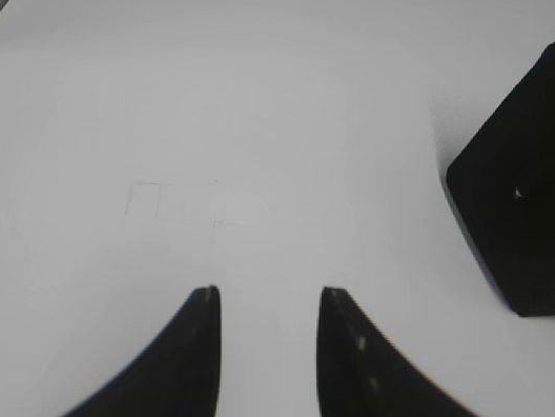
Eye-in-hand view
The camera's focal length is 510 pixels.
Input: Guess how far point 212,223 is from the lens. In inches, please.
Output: The camera is separated from point 212,223 by 13.8 inches.
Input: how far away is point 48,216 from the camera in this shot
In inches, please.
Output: From the look of it, point 48,216 is 13.5 inches from the camera.
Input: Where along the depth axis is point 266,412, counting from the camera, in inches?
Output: Point 266,412 appears at a camera distance of 10.9 inches.
